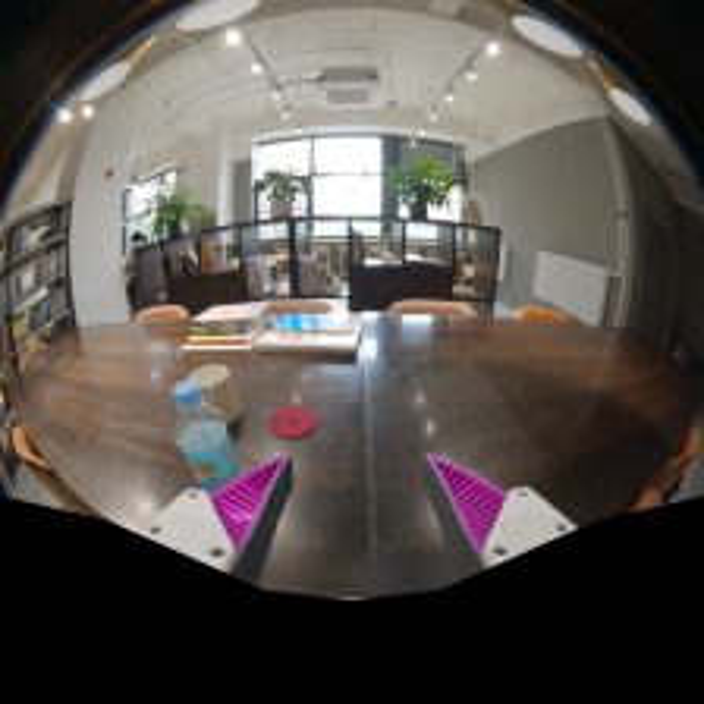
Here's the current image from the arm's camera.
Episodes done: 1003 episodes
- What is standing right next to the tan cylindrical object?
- A clear bottle
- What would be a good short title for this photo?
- Gripper over a meeting table
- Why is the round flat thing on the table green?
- The round flat thing on the table is actually red, not green.
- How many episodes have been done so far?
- 1003 episodes
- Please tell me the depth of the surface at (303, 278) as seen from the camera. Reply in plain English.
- The estimated depth of the surface at (303, 278) from the camera is 74.4 in.
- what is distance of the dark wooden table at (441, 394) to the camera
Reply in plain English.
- The camera is separated from the dark wooden table at (441, 394) by 21.4 in.
